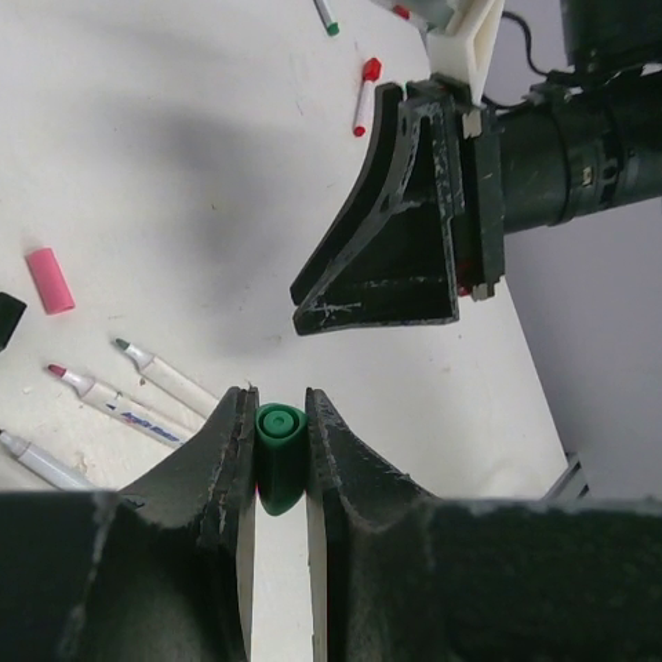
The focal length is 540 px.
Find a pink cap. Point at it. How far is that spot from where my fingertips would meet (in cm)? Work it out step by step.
Where the fingertips would meet: at (283, 402), depth ≈ 14.9 cm
Pink cap: at (44, 269), depth ≈ 25.5 cm
Forward = object depth − fingertip depth = 25.5 − 14.9 = 10.6 cm
Right of the fingertips ≈ -11.3 cm
Down from the fingertips ≈ -5.0 cm
Total distance = √(forward² + right² + down²) = √(10.6² + (-11.3)² + (-5.0)²) = 16.3 cm
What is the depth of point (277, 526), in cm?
31.9
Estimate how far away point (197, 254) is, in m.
0.330
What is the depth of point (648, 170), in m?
0.233
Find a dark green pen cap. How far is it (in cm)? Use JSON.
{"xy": [280, 424], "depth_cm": 12.1}
